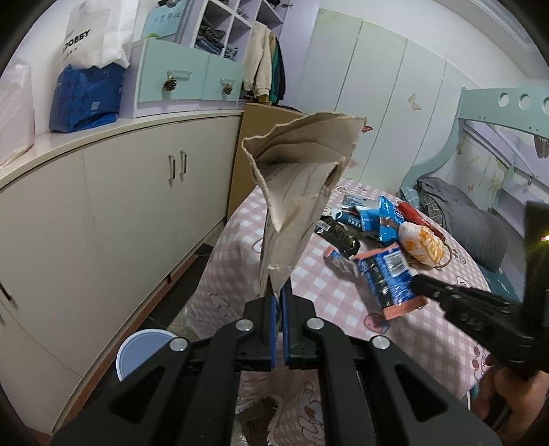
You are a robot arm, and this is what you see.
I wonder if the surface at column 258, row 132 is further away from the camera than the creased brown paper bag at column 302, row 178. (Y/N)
Y
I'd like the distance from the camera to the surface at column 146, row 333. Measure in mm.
491 millimetres from the camera.
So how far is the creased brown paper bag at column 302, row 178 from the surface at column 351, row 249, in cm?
roughly 19 centimetres
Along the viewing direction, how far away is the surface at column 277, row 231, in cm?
The surface at column 277, row 231 sits about 10 centimetres away.
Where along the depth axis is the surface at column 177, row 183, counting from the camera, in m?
Close to 0.77 metres.
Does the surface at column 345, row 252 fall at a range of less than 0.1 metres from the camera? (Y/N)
N
